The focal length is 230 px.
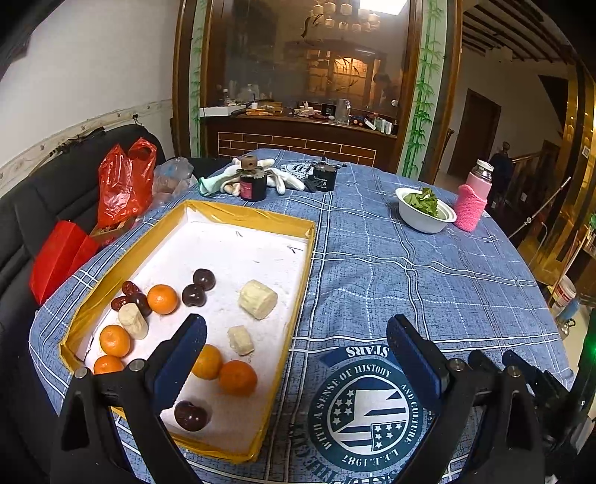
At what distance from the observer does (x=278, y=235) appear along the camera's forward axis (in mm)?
361

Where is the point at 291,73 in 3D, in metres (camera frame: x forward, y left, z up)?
(1.112, 0.035, 1.106)

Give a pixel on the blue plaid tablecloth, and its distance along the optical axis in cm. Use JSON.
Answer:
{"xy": [428, 283], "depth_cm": 31.5}

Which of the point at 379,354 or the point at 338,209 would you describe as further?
the point at 338,209

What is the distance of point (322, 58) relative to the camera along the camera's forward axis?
3.311 ft

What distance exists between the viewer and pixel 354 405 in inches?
6.75

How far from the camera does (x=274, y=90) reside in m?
1.206

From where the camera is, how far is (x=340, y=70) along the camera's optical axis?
1036 millimetres

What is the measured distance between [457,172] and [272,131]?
14.139 feet

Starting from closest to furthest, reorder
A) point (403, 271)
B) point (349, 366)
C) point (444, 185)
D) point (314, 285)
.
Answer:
point (349, 366) → point (314, 285) → point (403, 271) → point (444, 185)

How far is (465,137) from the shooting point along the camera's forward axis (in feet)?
10.624

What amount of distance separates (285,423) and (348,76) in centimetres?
151.9

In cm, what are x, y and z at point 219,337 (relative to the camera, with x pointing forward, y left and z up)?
(21.9, 8.1, -9.1)

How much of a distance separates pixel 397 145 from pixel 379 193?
2.566ft

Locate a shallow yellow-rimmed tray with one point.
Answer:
(301,275)

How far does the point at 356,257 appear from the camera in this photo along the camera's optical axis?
341 millimetres

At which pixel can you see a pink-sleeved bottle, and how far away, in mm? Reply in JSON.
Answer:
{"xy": [473, 203], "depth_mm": 425}

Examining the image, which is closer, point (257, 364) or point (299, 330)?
point (257, 364)

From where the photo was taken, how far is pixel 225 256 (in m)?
0.318

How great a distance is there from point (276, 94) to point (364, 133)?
0.626 meters
